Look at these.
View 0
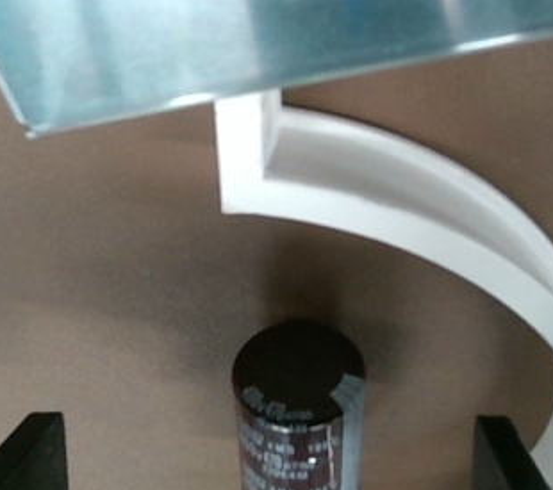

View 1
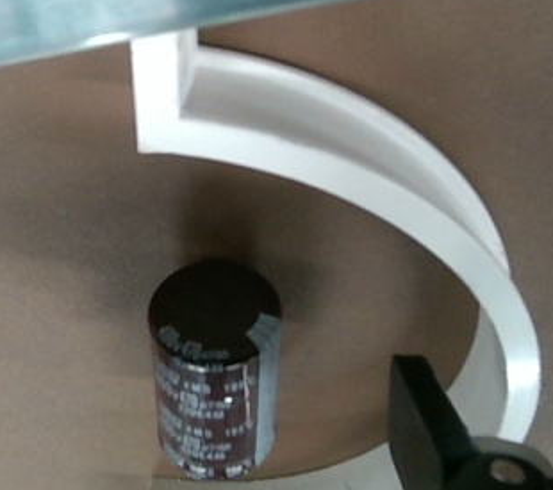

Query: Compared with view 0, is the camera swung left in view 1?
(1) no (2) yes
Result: 1
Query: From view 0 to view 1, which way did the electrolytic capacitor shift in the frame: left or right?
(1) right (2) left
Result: 2
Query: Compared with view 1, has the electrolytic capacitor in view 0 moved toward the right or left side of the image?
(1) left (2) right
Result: 2
